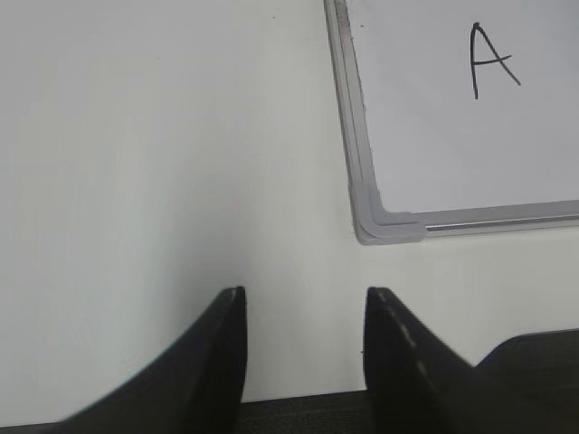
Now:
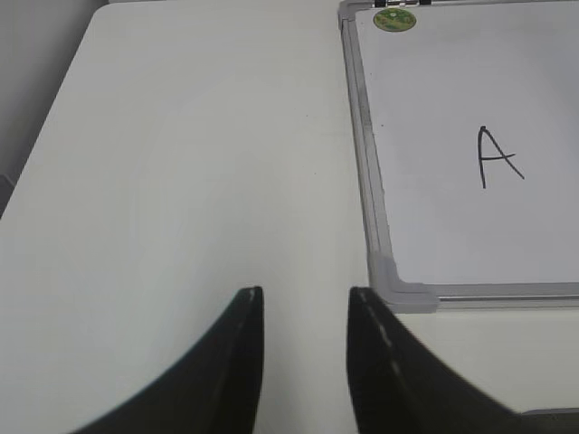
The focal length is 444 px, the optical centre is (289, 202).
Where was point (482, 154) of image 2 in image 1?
[475, 57]
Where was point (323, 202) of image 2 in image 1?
[297, 124]
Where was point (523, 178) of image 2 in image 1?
[519, 84]
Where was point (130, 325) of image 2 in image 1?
[94, 277]
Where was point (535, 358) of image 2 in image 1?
[523, 283]
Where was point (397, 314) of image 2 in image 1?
[382, 246]
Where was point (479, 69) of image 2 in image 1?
out of view
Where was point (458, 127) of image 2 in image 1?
[448, 25]
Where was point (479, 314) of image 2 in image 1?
[468, 240]
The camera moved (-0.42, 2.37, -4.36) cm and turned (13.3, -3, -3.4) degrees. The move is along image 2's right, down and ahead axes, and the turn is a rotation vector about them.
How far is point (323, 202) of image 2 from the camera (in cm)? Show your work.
Same point in image 1: (297, 124)
Lens distortion: small
With the camera's turn undone = (297, 124) rotated by (-13.3, 3, 3.4) degrees = (322, 229)
Parallax in y = 229 − 202 = 27 px
Pixels from centre = 229 − 202 = 27 px
Depth = (focal length × move down − pixels from centre × move ahead) ÷ parallax = (444 × 2.37 − 27 × (-4.36)) ÷ 27 = (1052.28 − (-117.72)) ÷ 27 = 1170 ÷ 27 = 43.3 cm
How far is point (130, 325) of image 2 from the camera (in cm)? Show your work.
Same point in image 1: (94, 277)
Lens distortion: small
With the camera's turn undone = (94, 277) rotated by (-13.3, 3, 3.4) degrees = (102, 374)
Parallax in y = 374 − 325 = 49 px
Pixels from centre = 374 − 202 = 172 px
Depth = (focal length × move down − pixels from centre × move ahead) ÷ parallax = (444 × 2.37 − 172 × (-4.36)) ÷ 49 = (1052.28 − (-749.92)) ÷ 49 = 1802.2 ÷ 49 = 36.8 cm
